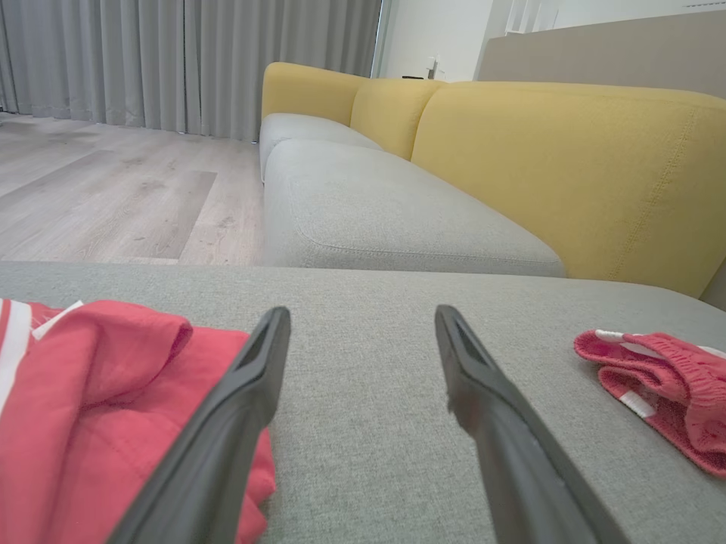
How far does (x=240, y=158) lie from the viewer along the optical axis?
2623mm

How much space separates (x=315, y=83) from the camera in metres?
2.548

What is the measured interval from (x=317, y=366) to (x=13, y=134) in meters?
3.043

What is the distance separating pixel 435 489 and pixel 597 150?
31.54 inches

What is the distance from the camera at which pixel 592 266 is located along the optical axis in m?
0.741

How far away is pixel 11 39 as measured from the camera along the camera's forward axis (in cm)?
262.9

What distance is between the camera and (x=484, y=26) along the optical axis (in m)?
1.694

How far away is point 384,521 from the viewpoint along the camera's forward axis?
16.4 centimetres

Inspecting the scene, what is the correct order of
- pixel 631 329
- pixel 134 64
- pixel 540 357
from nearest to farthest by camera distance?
pixel 540 357, pixel 631 329, pixel 134 64

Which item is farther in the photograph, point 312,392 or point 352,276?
point 352,276

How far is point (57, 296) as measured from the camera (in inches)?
11.19

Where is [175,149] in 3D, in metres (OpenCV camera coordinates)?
(-1.306, -0.858, 2.587)

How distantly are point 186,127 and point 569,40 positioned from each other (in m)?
2.990

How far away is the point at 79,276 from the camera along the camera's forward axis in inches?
12.65

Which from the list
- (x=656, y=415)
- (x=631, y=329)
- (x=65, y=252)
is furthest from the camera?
(x=65, y=252)

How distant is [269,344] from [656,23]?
1.357m

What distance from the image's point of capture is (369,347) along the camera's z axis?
0.907 feet

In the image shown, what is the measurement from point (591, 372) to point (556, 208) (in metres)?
0.634

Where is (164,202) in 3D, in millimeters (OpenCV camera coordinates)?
(-850, -296, 1579)

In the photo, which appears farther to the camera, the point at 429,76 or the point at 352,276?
the point at 429,76

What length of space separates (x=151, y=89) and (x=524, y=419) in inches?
147.97

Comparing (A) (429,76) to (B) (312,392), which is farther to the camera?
(A) (429,76)

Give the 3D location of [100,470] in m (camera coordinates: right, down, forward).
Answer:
(-0.095, 0.072, 0.127)
